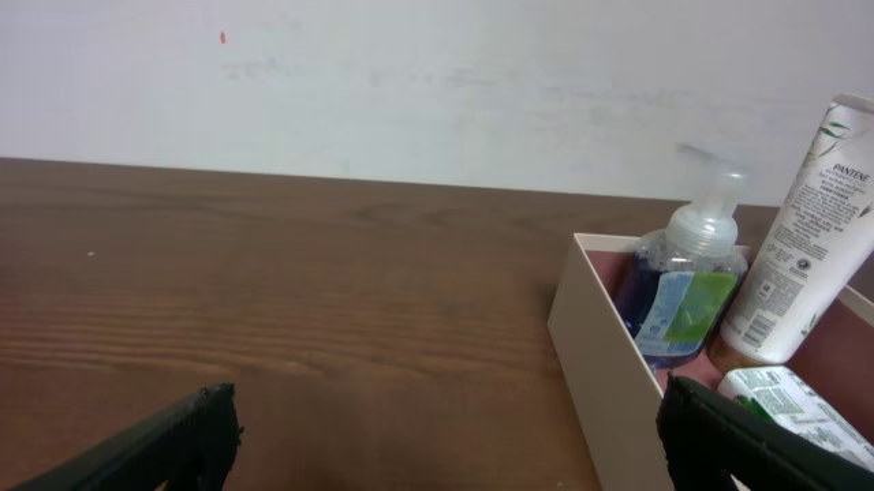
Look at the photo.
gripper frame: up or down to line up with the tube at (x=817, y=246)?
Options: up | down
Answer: down
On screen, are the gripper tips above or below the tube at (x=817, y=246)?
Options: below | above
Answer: below
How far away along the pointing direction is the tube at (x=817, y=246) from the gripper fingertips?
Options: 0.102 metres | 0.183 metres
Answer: 0.183 metres
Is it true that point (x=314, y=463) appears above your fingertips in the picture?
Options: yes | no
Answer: no
